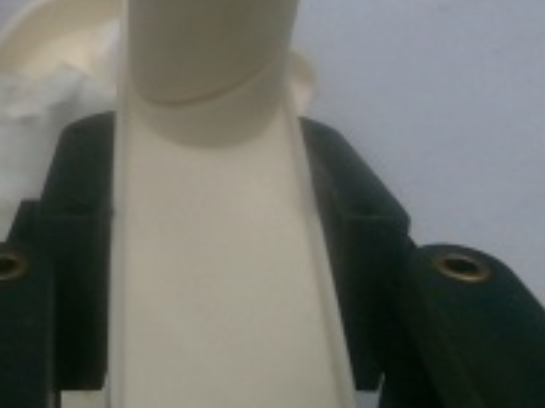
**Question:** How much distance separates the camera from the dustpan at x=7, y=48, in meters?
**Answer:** 0.200 metres

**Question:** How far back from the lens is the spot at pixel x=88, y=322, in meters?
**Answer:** 0.076 metres

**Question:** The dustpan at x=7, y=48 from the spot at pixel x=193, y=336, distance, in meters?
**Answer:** 0.164 metres

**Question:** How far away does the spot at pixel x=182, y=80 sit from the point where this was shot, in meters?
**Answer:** 0.092 metres

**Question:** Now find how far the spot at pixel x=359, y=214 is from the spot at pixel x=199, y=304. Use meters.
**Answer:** 0.024 metres

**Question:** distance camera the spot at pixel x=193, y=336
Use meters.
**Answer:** 0.075 metres

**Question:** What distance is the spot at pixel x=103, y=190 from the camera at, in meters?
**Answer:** 0.083 metres

